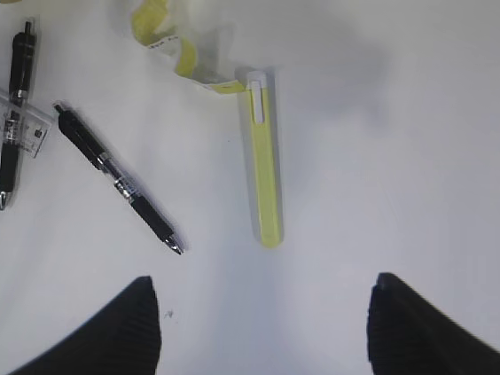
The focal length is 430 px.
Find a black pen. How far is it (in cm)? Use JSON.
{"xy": [71, 126], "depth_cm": 33.2}
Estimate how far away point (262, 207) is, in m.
0.320
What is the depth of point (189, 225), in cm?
33.7
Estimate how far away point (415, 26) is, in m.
0.300
